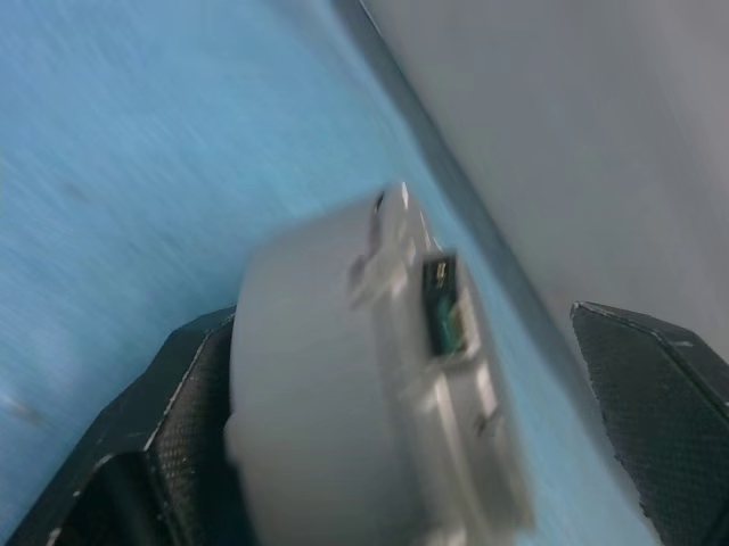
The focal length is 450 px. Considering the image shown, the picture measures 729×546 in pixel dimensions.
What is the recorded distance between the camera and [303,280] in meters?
0.08

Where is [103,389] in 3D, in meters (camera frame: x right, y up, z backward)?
(-0.046, -0.020, -0.078)

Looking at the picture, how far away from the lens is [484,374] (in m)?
0.07

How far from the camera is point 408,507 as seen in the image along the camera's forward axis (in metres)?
0.06

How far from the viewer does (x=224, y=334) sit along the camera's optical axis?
3.16 inches

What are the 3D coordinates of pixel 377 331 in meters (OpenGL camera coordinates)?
(0.002, -0.009, -0.069)

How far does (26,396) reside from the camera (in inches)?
2.76

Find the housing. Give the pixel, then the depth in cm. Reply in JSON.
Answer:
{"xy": [343, 388], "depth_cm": 6.6}

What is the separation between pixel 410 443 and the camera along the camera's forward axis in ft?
0.21

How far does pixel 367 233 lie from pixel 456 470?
0.04 metres

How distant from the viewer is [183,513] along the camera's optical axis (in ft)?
0.21

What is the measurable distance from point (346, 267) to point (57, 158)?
7.0cm

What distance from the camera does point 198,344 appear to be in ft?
0.24

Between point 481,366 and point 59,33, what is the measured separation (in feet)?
0.42

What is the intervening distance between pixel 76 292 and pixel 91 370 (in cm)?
1.6

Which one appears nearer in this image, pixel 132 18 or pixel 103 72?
pixel 103 72

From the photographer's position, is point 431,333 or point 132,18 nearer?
point 431,333
